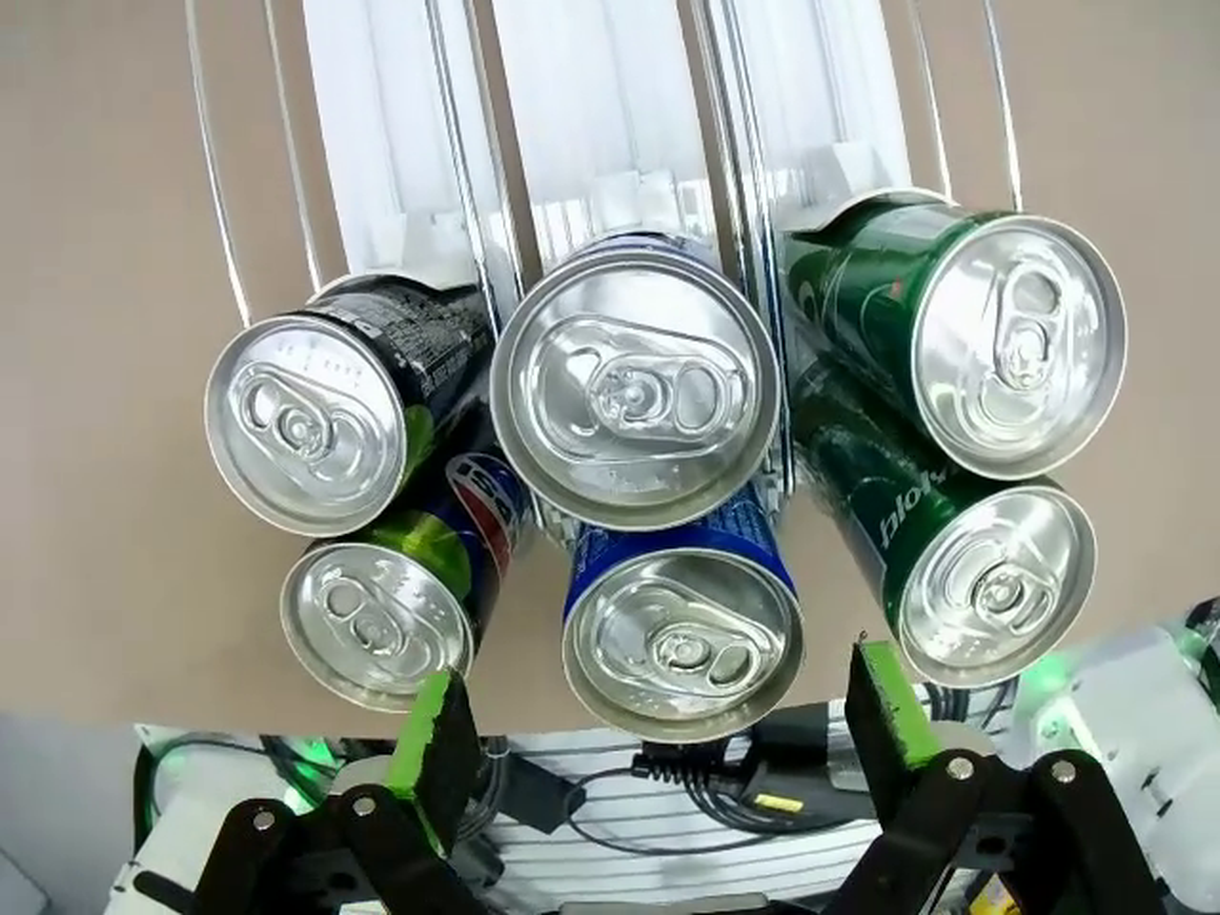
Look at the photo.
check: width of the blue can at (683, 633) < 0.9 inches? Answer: no
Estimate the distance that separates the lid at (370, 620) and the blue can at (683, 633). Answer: 3.0 inches
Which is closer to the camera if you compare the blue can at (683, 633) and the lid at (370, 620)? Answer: the blue can
